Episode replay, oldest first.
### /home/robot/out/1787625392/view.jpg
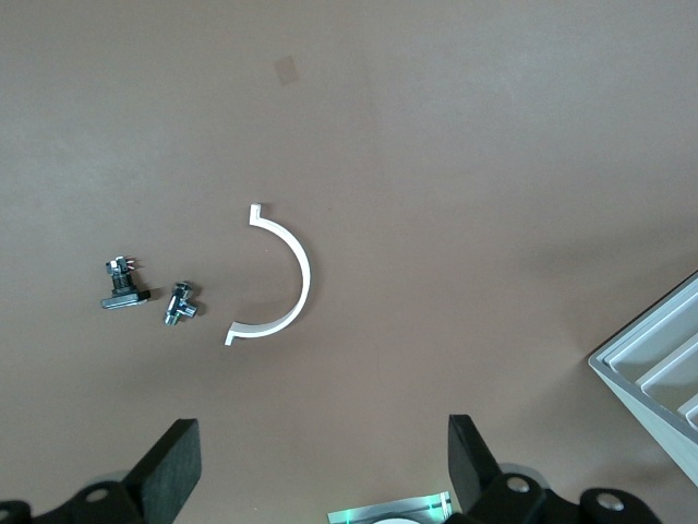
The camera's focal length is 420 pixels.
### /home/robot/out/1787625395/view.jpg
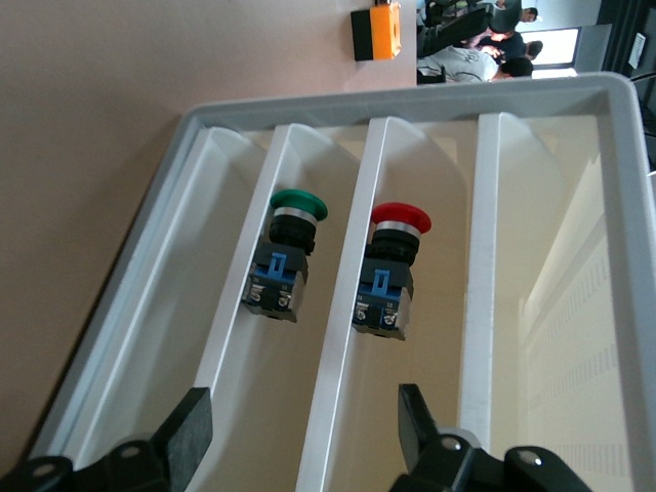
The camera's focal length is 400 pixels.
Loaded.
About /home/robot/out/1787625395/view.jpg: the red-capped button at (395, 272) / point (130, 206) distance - 0.17 meters
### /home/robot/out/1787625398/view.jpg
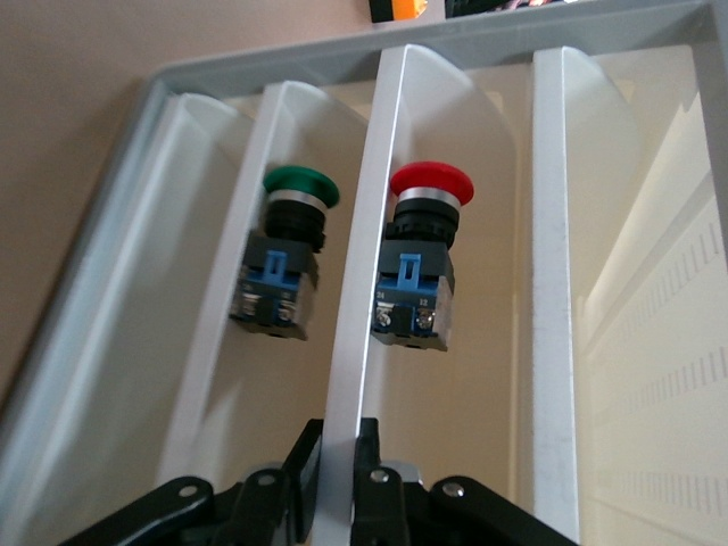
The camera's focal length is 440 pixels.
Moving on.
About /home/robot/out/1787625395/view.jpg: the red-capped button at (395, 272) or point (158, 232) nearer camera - the red-capped button at (395, 272)
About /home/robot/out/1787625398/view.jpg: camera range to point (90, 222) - 0.21 meters
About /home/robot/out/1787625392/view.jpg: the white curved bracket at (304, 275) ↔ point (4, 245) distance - 0.40 meters
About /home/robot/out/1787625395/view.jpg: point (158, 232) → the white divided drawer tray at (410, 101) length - 0.18 meters
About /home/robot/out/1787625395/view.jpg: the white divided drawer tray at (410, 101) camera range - 0.24 meters
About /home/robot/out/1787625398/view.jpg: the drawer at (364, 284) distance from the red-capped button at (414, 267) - 0.02 meters
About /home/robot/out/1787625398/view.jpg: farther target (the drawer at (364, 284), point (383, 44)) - point (383, 44)
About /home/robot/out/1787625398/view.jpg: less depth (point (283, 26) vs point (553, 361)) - point (553, 361)
